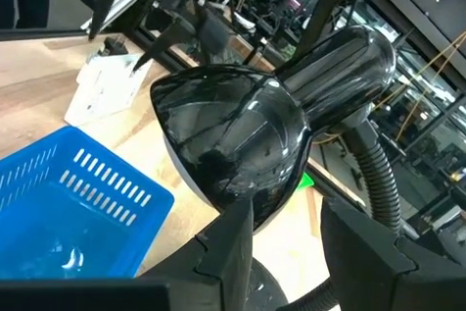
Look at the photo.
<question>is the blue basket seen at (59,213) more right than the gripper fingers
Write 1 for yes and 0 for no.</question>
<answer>0</answer>
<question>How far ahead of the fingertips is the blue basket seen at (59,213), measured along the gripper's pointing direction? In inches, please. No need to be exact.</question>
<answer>Roughly 6 in.</answer>
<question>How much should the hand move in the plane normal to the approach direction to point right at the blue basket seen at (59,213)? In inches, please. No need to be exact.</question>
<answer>Left 7 in, then down 3 in.</answer>
